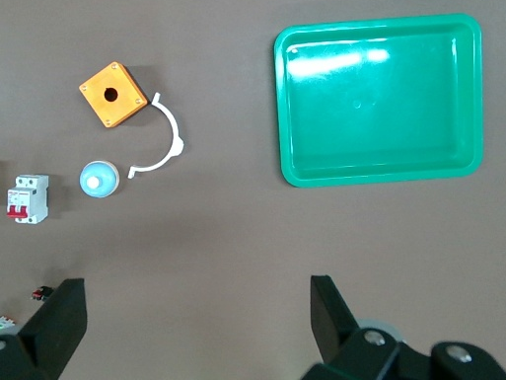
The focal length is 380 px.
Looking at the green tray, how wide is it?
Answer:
33.5 centimeters
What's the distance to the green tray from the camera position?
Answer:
64.4 centimeters
